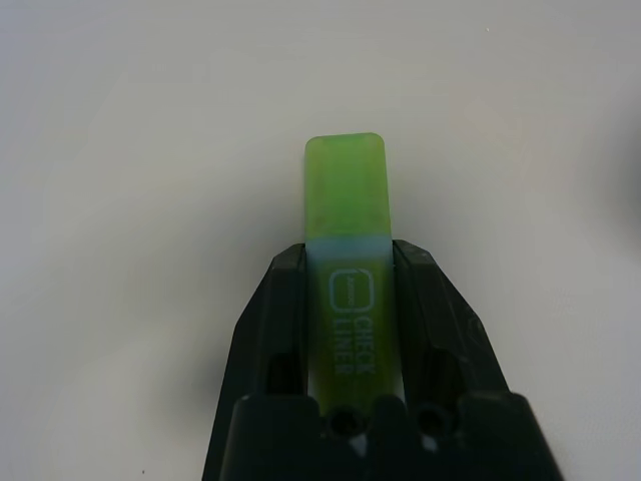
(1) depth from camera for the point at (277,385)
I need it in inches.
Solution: It's roughly 3.0 inches from the lens.
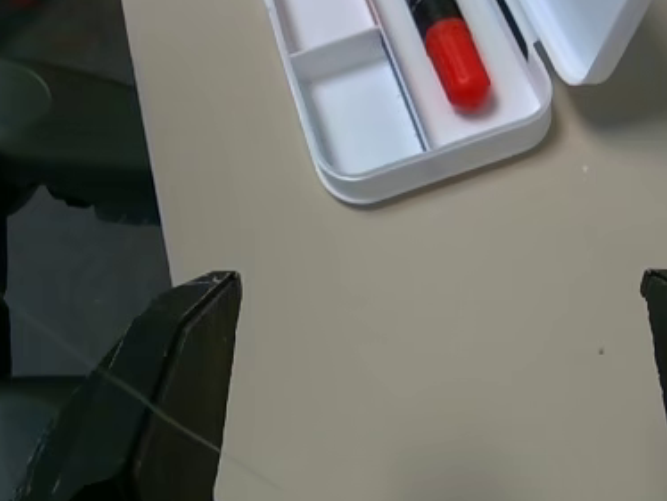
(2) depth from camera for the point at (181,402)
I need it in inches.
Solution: It's roughly 3.6 inches from the lens.
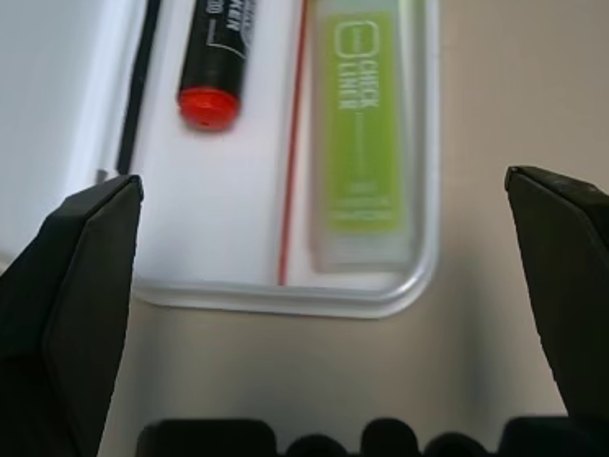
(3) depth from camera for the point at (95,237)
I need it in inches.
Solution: It's roughly 3.9 inches from the lens.
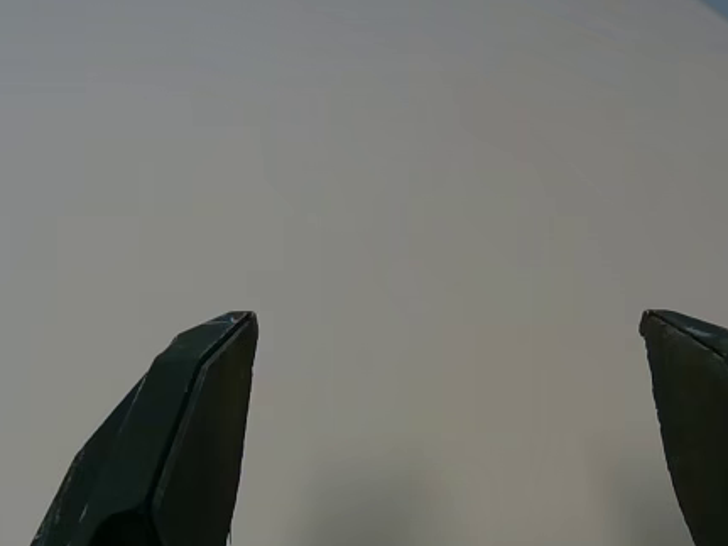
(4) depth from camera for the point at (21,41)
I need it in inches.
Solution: It's roughly 18.2 inches from the lens.
